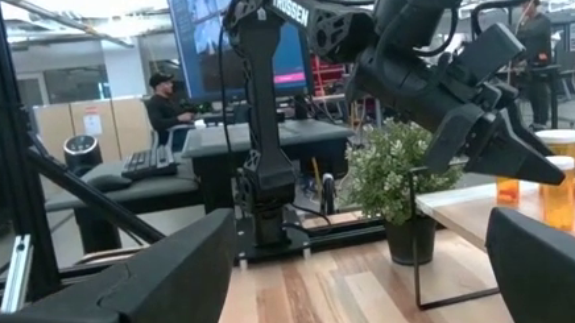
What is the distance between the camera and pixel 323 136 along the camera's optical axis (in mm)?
1160

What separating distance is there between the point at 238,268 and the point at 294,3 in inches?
17.28

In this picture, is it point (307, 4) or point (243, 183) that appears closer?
point (307, 4)

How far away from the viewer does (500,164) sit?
0.350 meters

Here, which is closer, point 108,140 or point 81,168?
point 81,168

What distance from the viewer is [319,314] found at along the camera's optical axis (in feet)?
1.823

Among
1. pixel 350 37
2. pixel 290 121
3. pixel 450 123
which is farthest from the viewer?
pixel 290 121

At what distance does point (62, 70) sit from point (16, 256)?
4510 millimetres

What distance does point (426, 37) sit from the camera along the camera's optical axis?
0.374 metres

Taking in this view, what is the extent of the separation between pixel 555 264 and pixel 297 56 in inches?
36.61

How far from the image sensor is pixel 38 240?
699 millimetres

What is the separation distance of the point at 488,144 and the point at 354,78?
14.8cm

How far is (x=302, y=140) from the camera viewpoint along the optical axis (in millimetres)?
1138

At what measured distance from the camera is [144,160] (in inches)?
52.94

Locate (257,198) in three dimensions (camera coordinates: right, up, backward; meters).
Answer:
(-0.047, -0.061, -0.714)

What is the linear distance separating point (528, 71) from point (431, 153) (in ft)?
15.674

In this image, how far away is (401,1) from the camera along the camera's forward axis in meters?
0.360

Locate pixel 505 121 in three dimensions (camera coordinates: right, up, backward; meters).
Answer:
(0.185, 0.034, -0.344)

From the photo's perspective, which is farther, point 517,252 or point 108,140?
point 108,140

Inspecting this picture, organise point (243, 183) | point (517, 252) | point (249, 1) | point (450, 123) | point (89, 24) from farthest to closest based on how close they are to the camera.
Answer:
point (89, 24)
point (243, 183)
point (249, 1)
point (450, 123)
point (517, 252)

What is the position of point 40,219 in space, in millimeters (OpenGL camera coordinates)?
(-383, -90, -696)

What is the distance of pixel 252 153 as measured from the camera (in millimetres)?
714

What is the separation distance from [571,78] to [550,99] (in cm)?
72.8
